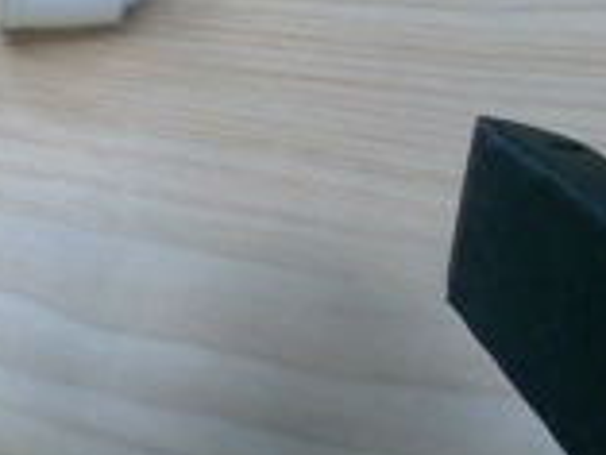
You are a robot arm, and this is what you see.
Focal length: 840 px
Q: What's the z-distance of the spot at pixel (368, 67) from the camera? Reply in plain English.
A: Along the camera's viewing axis, the spot at pixel (368, 67) is 18.9cm out.
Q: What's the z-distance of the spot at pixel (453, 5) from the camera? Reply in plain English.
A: Along the camera's viewing axis, the spot at pixel (453, 5) is 19.9cm out.
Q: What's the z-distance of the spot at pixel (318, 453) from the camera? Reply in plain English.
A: Along the camera's viewing axis, the spot at pixel (318, 453) is 14.5cm out.
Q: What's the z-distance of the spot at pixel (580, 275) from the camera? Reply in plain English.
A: Along the camera's viewing axis, the spot at pixel (580, 275) is 8.8cm out.
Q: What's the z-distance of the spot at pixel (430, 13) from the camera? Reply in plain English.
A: Along the camera's viewing axis, the spot at pixel (430, 13) is 19.8cm out.
